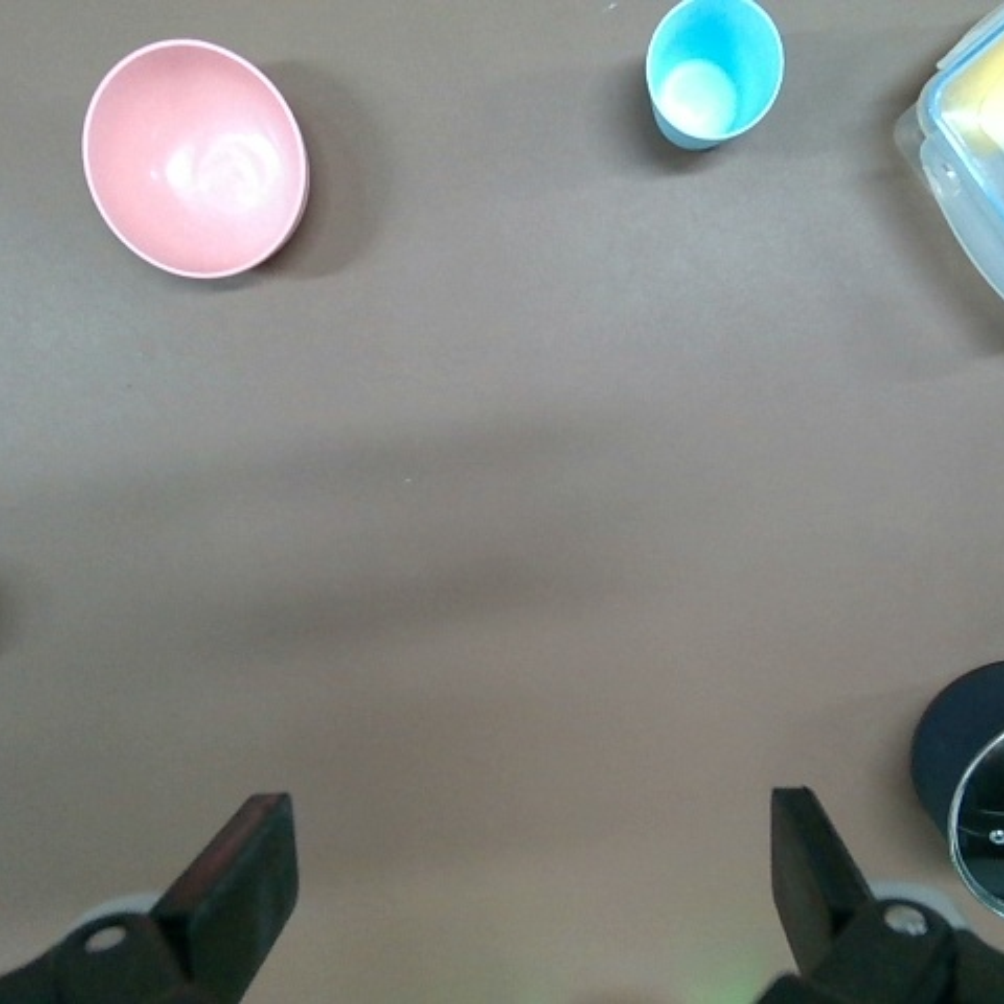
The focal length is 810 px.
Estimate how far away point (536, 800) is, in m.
0.64
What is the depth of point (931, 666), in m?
0.61
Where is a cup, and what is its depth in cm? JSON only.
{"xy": [714, 57], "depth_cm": 50.9}
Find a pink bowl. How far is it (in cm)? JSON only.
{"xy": [193, 141], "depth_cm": 51.6}
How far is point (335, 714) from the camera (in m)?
0.63
